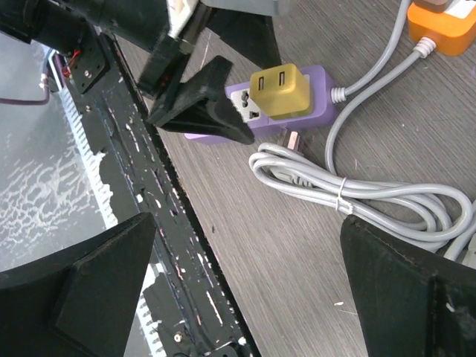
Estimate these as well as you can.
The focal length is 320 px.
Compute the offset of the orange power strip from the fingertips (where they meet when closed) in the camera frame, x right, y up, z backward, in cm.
15.1, 13.2, -8.3
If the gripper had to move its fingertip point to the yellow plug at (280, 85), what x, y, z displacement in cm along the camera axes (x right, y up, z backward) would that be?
2.5, 9.2, -9.8
